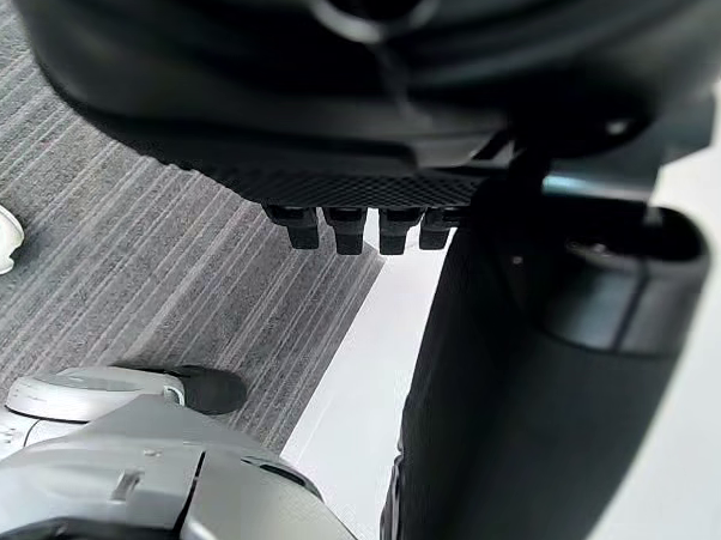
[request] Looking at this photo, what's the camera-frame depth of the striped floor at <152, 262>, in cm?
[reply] 59.0 centimetres or so.
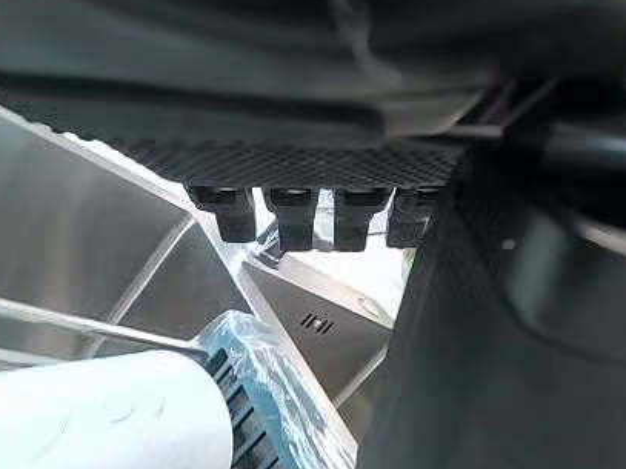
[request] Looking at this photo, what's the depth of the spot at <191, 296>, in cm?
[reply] 40.3 centimetres or so.
